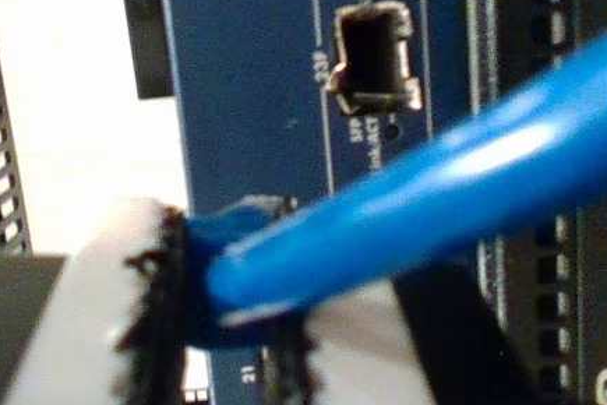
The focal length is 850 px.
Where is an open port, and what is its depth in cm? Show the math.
Location: (370, 60)
Endpoints: (361, 4), (377, 116)
Span in pixels = √((377 - 361)² + (116 - 4)²) = 113 px
Real span ≈ 1.7 cm
Depth = focal length · real span / span in pixels = 850 · 1.7 / 113 = 12.8 cm
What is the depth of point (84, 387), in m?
0.072
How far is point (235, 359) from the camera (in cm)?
14.2
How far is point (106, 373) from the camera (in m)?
0.074
